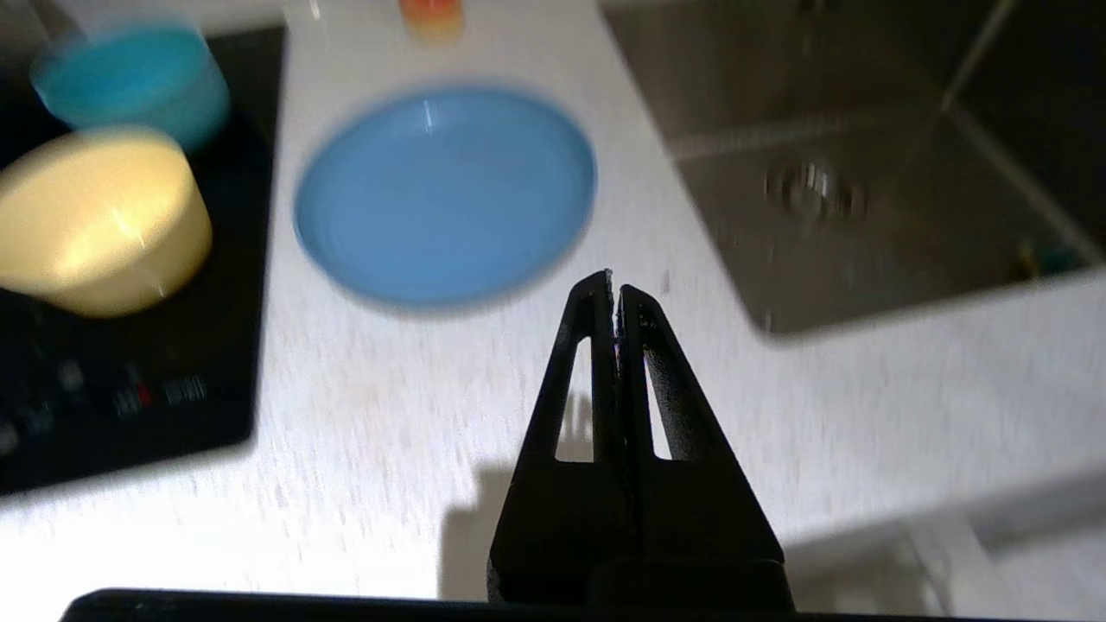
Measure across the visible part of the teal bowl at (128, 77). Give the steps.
Real size ~ 13.2 cm
Opposite edges: (42, 60), (229, 97)
Size in the image = sqrt((229 - 42)**2 + (97 - 60)**2) = 191 px
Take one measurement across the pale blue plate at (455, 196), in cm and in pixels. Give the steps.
Real size ~ 20.0 cm
Opposite edges: (296, 196), (594, 196)
Size in the image = 594 - 296 = 298 px
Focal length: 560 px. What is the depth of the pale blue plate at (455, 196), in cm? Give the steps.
Depth = focal length * real size / size in the image = 560 * 20.0 / 298 = 37.6 cm
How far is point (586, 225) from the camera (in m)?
0.39
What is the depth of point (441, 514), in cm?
28.6
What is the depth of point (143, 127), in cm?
38.2
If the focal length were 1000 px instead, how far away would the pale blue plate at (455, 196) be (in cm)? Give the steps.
Depth = focal length * real size / size in the image = 1000 * 20.0 / 298 = 67.1 cm
